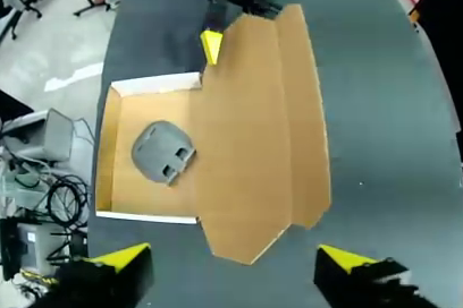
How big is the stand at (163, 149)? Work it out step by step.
Actual size: about 8.4 cm
Endpoints: (143, 175), (180, 129)
Size in pixels = sqrt((180 - 143)^2 + (175 - 129)^2) = 59 px
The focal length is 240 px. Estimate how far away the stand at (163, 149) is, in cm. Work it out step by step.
Distance = focal length * actual size / size in pixels = 240 * 8.4 / 59 = 34.2 cm
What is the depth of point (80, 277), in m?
0.061
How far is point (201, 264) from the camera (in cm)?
29.9
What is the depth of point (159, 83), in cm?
33.5
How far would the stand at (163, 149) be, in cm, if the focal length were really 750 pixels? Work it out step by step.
Distance = focal length * actual size / size in pixels = 750 * 8.4 / 59 = 106.8 cm
